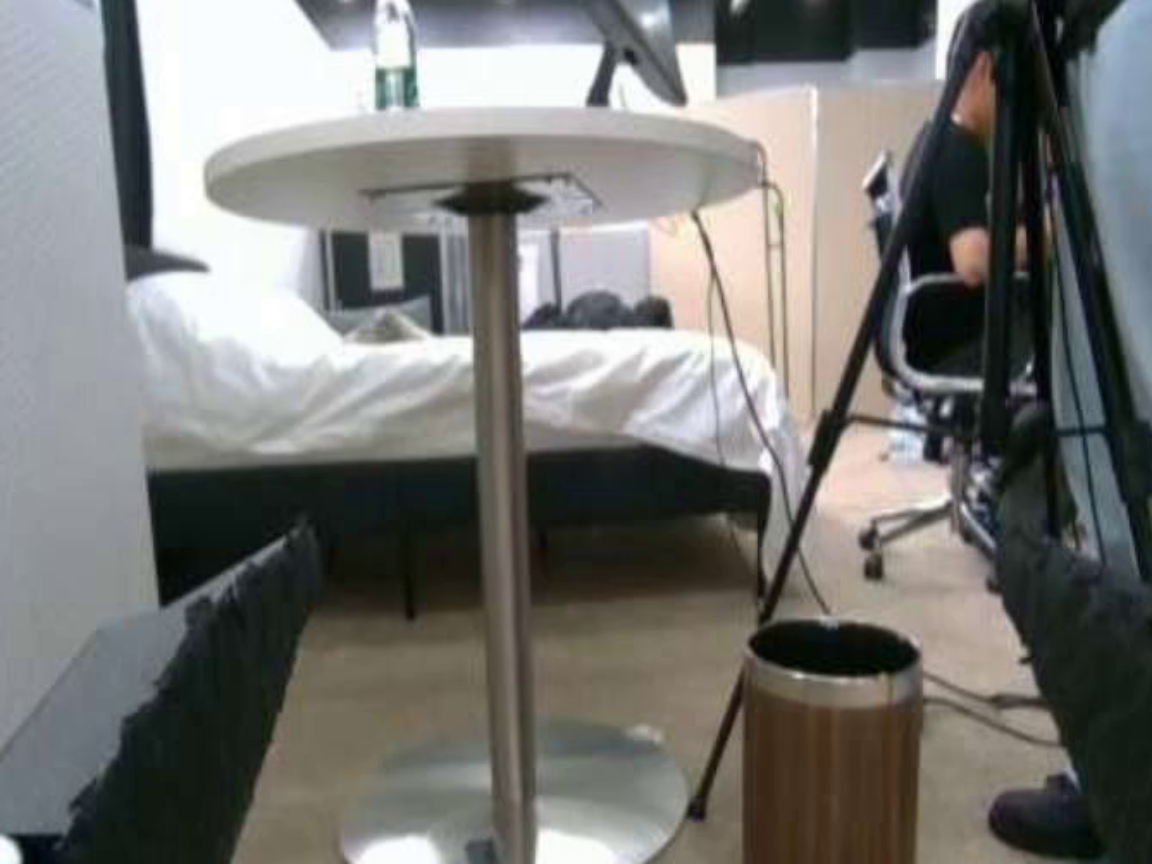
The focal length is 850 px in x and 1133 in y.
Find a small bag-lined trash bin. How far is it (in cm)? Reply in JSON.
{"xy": [830, 735], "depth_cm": 91.0}
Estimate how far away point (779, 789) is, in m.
0.949
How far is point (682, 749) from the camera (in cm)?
139.2
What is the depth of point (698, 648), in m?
1.846
